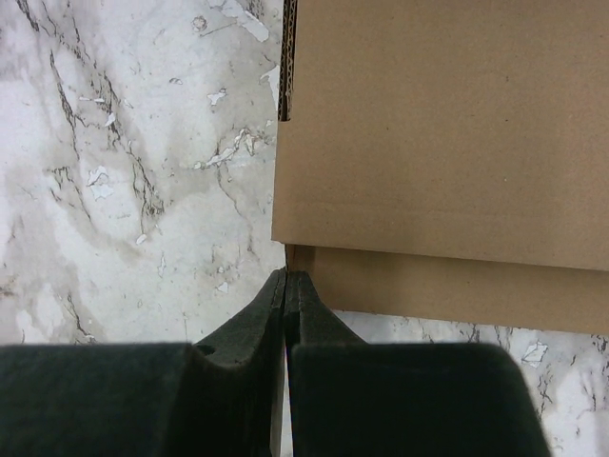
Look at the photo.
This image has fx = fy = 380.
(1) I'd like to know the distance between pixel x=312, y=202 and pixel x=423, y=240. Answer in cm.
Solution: 3.8
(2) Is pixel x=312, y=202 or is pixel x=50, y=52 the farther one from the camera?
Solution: pixel x=50, y=52
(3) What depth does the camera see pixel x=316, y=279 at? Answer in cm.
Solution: 15.1
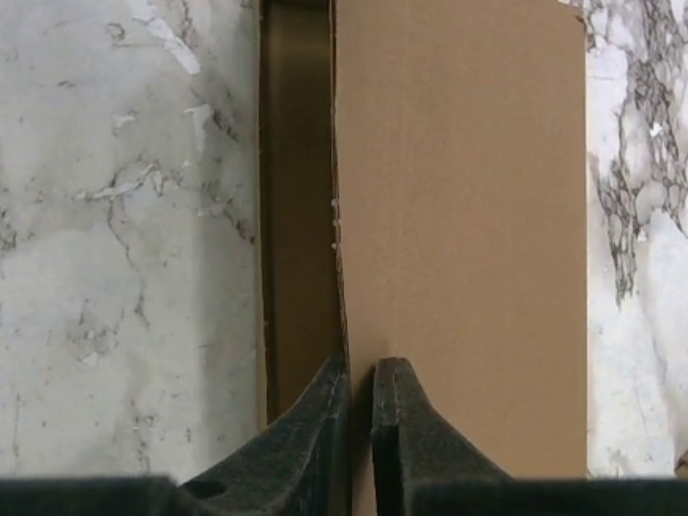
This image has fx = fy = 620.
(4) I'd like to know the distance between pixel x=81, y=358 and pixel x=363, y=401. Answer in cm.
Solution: 12.4
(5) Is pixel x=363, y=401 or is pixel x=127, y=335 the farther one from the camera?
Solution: pixel x=127, y=335
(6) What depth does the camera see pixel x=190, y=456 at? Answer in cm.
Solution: 22.6
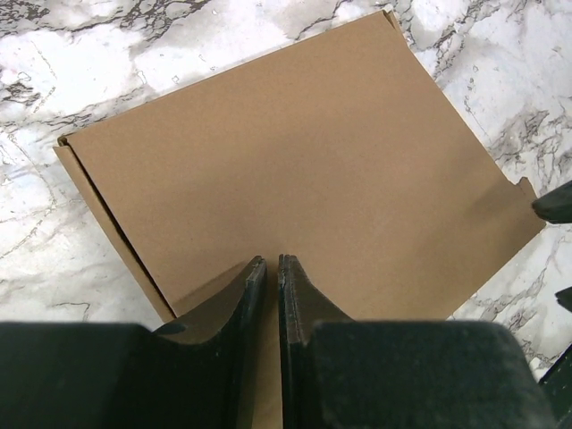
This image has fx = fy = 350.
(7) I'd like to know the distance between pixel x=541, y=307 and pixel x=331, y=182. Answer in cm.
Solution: 27.1
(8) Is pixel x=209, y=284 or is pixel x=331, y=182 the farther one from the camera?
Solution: pixel x=331, y=182
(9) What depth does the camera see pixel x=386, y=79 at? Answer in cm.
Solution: 19.8
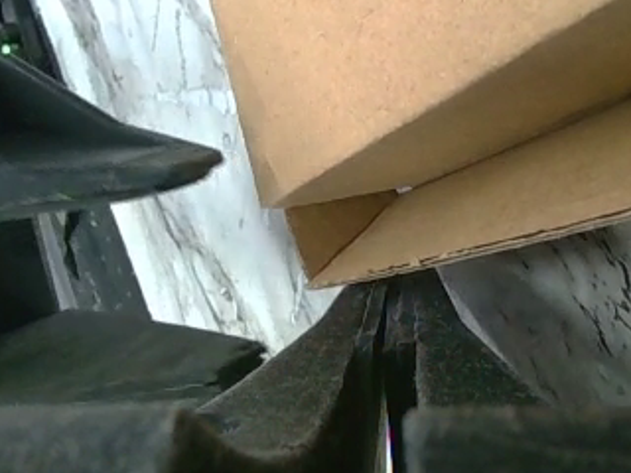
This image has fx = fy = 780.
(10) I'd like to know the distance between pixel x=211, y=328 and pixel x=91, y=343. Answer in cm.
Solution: 12.5
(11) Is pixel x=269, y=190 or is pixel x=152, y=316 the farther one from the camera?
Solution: pixel x=152, y=316
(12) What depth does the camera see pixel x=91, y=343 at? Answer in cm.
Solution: 17.0
